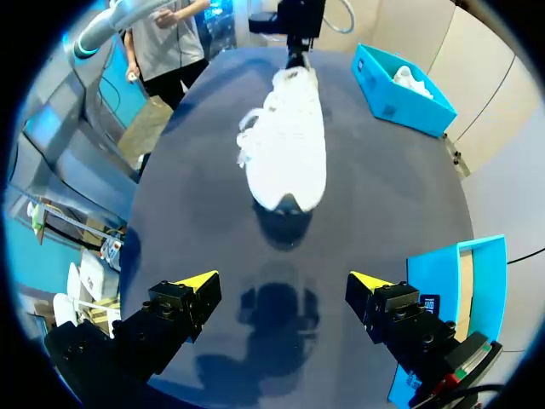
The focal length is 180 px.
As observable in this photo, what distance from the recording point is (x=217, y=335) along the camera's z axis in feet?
0.820

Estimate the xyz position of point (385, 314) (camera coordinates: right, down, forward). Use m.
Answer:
(0.045, 0.047, 0.061)

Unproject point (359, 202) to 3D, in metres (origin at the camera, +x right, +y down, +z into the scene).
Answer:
(0.154, -0.014, 0.344)

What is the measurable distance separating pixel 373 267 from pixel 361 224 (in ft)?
0.291

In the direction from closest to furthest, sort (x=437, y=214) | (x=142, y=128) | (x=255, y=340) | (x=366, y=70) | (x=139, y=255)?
(x=255, y=340)
(x=139, y=255)
(x=437, y=214)
(x=366, y=70)
(x=142, y=128)

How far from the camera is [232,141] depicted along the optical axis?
394 millimetres

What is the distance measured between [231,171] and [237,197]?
0.063 meters

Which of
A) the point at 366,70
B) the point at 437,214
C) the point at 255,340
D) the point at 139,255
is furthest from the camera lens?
the point at 366,70

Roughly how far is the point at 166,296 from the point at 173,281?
11.27 inches

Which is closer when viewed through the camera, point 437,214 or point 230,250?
point 230,250

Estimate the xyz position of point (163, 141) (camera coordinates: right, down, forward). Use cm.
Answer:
(-34.8, -19.4, 40.1)

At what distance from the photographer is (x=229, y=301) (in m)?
0.275

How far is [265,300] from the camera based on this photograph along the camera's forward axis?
0.914 ft

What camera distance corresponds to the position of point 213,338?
24.7 centimetres

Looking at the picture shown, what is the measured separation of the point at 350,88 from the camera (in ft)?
1.637

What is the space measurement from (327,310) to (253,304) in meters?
0.130

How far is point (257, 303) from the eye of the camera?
0.276 m

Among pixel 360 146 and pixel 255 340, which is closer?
pixel 255 340

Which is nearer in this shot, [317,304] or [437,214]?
[317,304]

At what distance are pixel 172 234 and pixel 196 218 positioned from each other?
6.5cm

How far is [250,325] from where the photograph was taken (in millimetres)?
261

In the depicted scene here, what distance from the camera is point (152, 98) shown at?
173.3cm

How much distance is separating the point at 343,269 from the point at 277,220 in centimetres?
15.2
